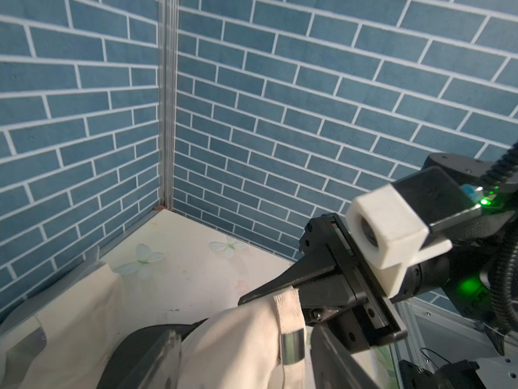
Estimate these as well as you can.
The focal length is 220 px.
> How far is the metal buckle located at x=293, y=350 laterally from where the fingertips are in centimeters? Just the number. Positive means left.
-2.9
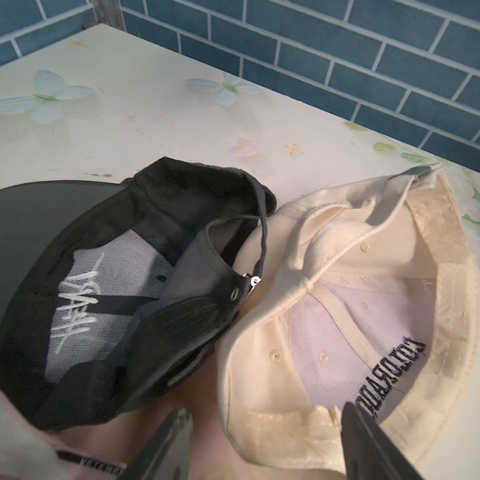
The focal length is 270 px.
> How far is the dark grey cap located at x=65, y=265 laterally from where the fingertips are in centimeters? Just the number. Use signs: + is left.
+15.3
